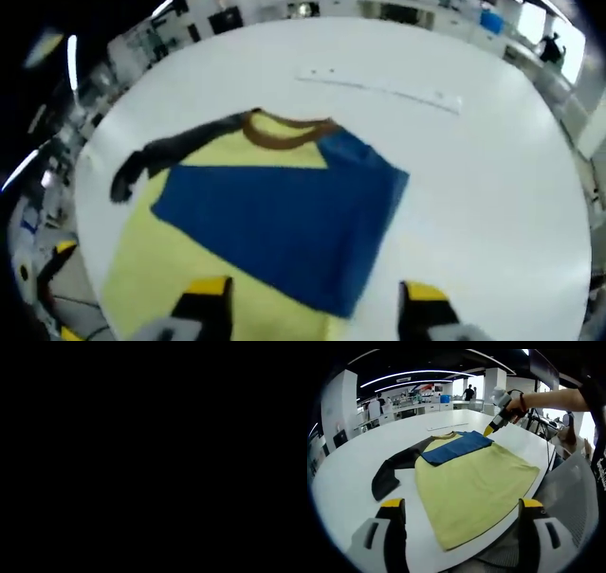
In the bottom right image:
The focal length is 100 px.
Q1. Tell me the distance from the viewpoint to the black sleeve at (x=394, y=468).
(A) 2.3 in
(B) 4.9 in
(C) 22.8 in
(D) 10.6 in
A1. (D)

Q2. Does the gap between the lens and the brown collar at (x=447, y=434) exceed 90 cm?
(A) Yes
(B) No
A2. (B)

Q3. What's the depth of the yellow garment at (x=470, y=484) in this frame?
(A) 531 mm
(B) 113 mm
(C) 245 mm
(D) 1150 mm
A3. (C)

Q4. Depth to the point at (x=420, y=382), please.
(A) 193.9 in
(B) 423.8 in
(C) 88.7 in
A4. (A)

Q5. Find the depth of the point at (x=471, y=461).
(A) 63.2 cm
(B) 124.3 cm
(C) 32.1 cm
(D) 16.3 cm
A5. (C)

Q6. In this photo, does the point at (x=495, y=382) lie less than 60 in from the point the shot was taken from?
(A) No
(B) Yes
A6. (A)

